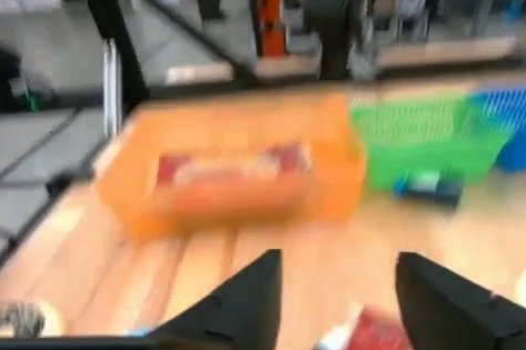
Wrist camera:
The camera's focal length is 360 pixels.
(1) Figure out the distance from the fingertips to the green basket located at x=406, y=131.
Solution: roughly 38 centimeters
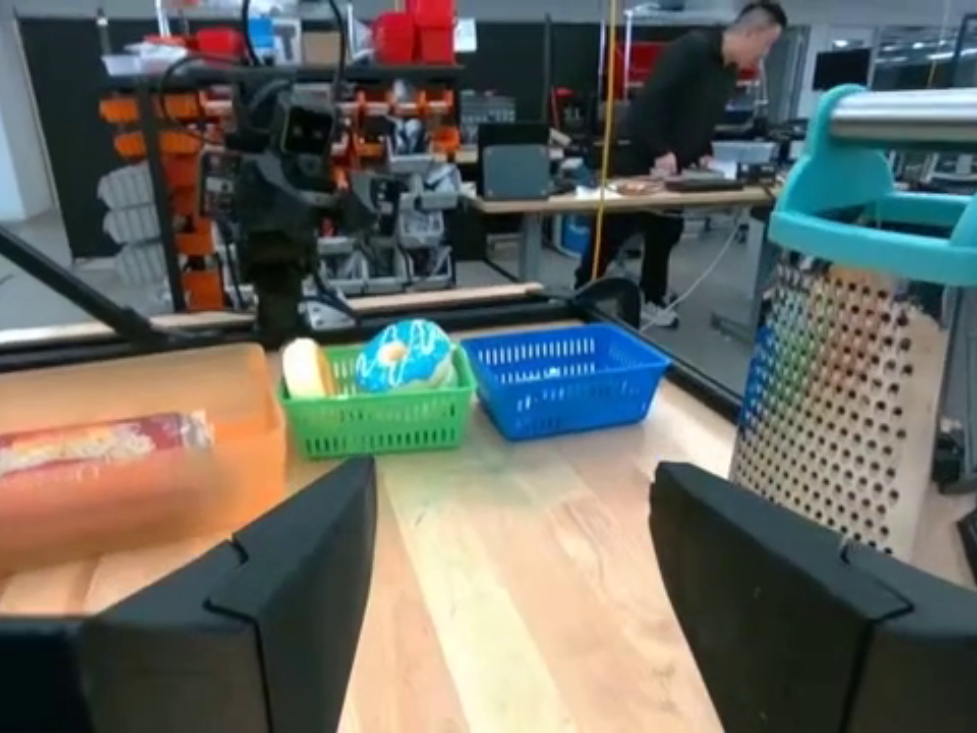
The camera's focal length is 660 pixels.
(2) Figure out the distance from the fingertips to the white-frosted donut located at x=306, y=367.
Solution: roughly 42 centimeters
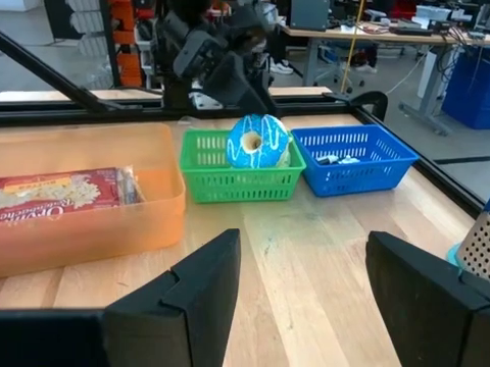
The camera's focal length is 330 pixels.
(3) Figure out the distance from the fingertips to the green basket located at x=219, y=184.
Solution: roughly 31 centimeters
